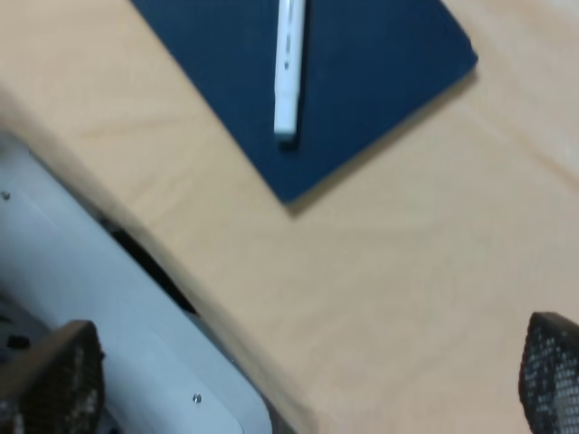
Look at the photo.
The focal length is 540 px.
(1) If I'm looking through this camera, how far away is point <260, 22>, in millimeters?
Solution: 352 millimeters
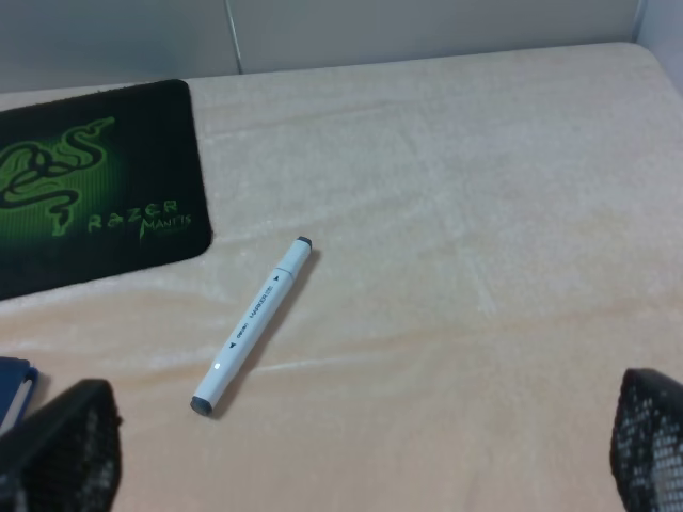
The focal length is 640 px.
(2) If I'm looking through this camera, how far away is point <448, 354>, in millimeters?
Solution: 418 millimeters
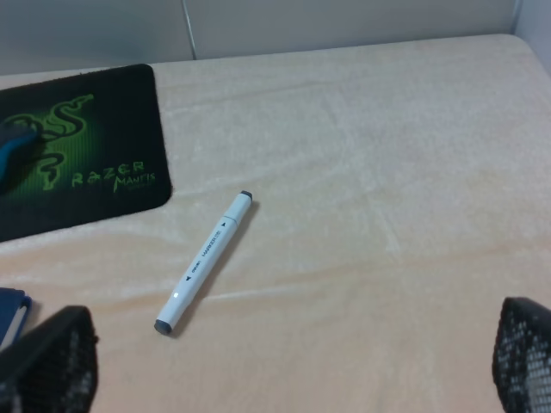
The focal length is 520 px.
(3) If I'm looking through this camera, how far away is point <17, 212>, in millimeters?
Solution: 484 millimeters
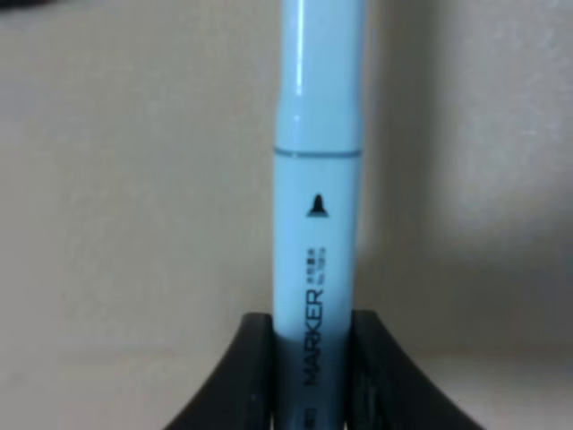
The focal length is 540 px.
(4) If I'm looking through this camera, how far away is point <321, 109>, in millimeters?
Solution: 92 millimeters
